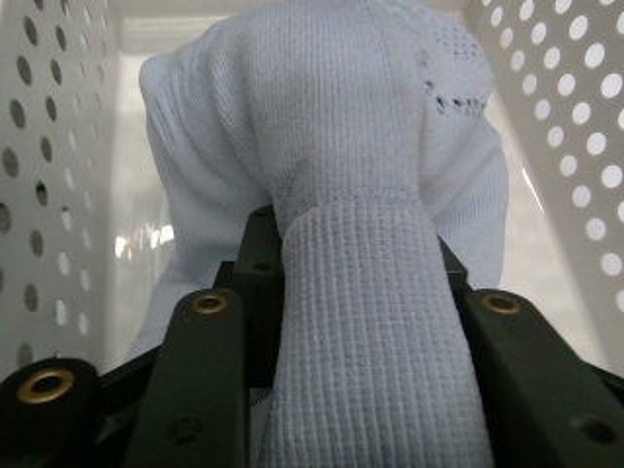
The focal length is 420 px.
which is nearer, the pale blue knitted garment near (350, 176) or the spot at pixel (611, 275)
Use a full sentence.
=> Comparing how far the pale blue knitted garment near (350, 176) and the spot at pixel (611, 275) are from the camera, the nearer is the pale blue knitted garment near (350, 176).
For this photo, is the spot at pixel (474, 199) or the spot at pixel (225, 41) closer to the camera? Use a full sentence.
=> Of the spot at pixel (474, 199) and the spot at pixel (225, 41), the shallower in depth is the spot at pixel (225, 41).
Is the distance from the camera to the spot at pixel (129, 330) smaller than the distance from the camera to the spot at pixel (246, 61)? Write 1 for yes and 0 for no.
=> 0
